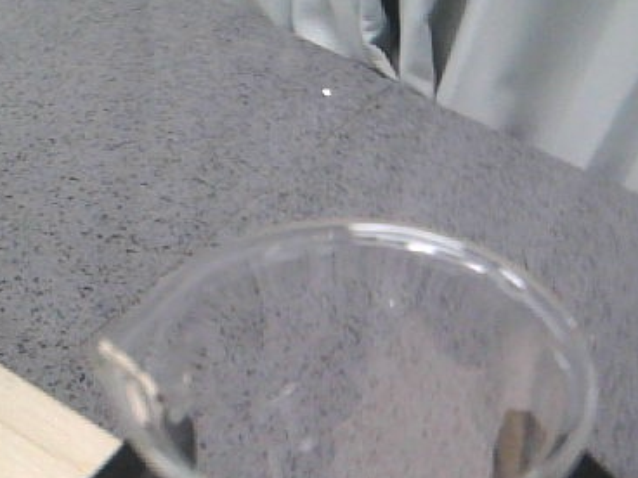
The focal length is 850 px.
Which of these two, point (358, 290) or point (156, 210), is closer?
point (358, 290)

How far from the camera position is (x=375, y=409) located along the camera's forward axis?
0.126m

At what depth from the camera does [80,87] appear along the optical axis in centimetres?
46.8

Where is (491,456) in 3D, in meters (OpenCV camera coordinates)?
(0.023, 0.029, 0.111)

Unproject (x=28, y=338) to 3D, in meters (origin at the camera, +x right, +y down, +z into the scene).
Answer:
(-0.109, 0.038, 0.327)

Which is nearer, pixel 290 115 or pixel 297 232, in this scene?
pixel 297 232

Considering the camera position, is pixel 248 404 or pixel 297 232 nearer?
pixel 297 232

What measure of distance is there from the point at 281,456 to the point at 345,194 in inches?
12.73

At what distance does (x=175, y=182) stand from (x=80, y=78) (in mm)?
101

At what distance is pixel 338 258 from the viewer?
0.105 m

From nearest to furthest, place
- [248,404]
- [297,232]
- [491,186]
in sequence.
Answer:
[297,232], [248,404], [491,186]

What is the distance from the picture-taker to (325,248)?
10.4 cm

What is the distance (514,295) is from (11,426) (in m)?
0.220

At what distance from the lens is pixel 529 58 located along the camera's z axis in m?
0.504

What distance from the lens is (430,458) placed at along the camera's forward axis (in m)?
0.120

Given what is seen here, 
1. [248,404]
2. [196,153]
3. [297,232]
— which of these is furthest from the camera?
[196,153]

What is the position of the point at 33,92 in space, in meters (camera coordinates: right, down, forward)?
(-0.150, -0.077, 0.456)

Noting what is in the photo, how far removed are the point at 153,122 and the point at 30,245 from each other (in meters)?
0.117

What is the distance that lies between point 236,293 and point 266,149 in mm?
359

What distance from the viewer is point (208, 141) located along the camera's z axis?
456 mm

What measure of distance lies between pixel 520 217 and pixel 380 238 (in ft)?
1.219

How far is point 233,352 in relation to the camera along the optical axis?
0.112 metres

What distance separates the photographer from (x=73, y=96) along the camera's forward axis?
0.461 m
